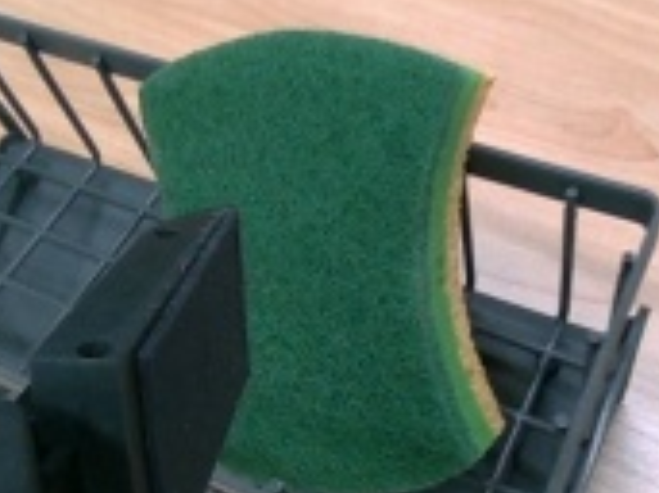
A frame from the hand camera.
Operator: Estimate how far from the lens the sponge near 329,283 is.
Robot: 17.6 centimetres
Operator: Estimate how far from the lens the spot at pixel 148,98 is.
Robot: 19.2 centimetres
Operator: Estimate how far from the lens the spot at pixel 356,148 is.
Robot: 17.0 centimetres
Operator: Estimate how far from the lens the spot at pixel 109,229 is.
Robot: 28.3 centimetres
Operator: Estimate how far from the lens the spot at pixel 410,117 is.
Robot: 16.5 centimetres
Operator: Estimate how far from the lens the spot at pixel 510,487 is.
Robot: 21.6 centimetres
